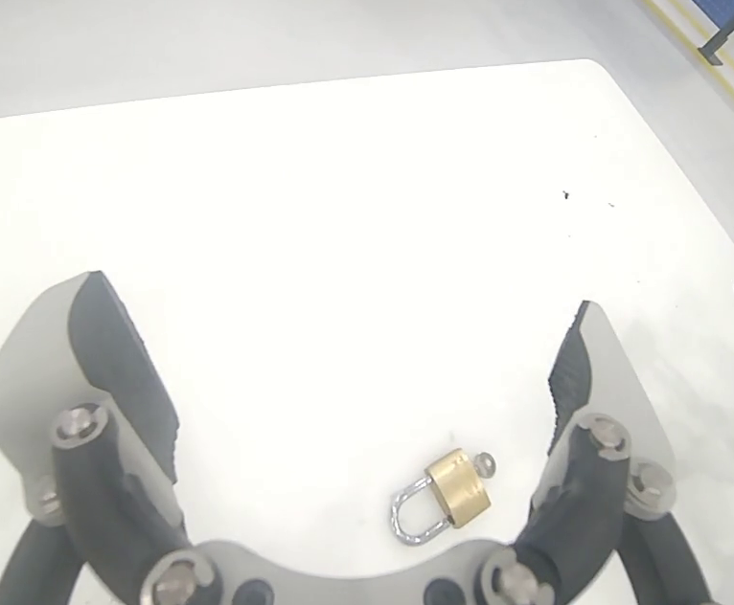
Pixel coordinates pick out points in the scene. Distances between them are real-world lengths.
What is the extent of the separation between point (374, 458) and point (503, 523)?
0.11m

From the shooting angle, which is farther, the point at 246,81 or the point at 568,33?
the point at 568,33

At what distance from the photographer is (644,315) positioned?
0.50 metres

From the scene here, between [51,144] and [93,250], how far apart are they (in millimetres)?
99

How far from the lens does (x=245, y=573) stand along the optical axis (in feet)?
0.21

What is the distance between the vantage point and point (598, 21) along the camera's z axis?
7.549 feet

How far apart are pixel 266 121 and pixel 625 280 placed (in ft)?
1.37

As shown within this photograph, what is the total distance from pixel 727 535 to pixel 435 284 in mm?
369

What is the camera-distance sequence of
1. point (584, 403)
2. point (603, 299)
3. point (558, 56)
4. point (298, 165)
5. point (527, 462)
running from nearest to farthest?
point (584, 403)
point (527, 462)
point (298, 165)
point (603, 299)
point (558, 56)

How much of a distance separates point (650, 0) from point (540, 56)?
4.775 feet

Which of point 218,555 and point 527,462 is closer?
point 218,555

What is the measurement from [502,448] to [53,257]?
1.190 feet

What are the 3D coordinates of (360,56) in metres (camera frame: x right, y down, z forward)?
(-0.021, -0.851, 1.551)

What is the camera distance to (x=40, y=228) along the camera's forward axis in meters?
0.31

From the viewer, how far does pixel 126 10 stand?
1307mm

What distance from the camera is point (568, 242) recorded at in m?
0.50

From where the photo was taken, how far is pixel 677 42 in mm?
2549

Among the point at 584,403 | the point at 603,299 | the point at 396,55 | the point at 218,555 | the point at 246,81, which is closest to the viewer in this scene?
the point at 218,555

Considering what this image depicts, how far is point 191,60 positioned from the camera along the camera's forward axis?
1.30 m

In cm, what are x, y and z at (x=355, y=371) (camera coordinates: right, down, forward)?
(-0.8, 5.3, 35.3)

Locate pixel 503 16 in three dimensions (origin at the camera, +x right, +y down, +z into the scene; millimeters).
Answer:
(615, -1284, 1992)

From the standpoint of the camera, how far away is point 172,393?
301 mm

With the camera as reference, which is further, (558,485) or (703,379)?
(703,379)
